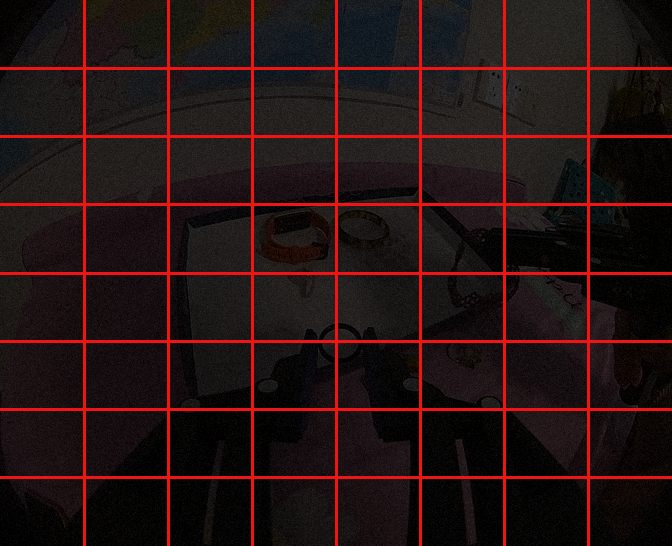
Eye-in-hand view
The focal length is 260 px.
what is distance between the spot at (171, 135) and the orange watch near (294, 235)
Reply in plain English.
Best guess: 20.1 centimeters.
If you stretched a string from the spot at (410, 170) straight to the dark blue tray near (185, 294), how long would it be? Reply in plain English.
Straight line: 35.8 centimeters.
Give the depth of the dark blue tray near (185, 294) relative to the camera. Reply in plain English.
I'd estimate 17.5 centimeters.
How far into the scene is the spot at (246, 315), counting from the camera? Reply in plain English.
The depth is 19.4 centimeters.
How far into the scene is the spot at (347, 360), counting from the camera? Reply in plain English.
12.7 centimeters or so.
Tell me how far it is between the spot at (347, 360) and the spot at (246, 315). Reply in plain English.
10.3 centimeters
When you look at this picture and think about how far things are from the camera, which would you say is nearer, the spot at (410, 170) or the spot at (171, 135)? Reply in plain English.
the spot at (171, 135)
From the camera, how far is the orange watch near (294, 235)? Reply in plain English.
About 26.9 centimeters.
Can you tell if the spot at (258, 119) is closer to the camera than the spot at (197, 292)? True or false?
False.
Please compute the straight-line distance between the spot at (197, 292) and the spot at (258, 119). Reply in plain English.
About 21.4 centimeters, straight-line.
